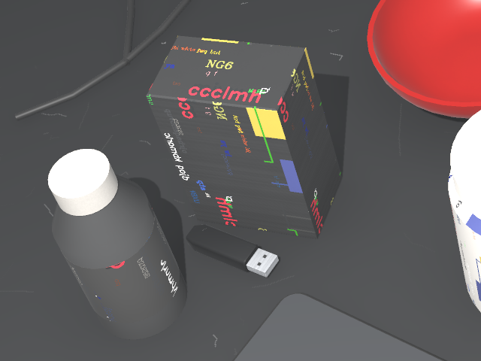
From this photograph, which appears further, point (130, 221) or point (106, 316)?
point (106, 316)

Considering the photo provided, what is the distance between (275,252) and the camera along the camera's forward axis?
701mm

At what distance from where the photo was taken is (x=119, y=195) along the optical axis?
0.632 m

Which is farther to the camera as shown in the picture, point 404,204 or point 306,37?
point 306,37

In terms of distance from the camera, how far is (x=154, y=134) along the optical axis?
0.778m

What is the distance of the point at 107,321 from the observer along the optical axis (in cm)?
68.1

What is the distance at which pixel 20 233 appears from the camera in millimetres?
753

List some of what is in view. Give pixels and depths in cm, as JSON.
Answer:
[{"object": "USB stick", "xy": [231, 250], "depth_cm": 69.6}, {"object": "box", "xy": [247, 134], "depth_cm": 65.0}]

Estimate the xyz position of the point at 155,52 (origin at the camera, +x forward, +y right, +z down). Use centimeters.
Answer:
(82.4, -5.2, -7.8)

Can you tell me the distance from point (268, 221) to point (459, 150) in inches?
5.61

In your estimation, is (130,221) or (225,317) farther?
(225,317)

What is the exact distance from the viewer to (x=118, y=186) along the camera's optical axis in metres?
0.634

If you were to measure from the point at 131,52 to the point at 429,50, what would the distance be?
0.603 feet

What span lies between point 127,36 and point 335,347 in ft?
0.913

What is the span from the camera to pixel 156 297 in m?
0.668

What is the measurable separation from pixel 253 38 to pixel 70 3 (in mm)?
137

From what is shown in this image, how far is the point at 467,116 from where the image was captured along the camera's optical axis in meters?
0.701

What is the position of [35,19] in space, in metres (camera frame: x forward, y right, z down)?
(0.872, -0.132, -0.104)
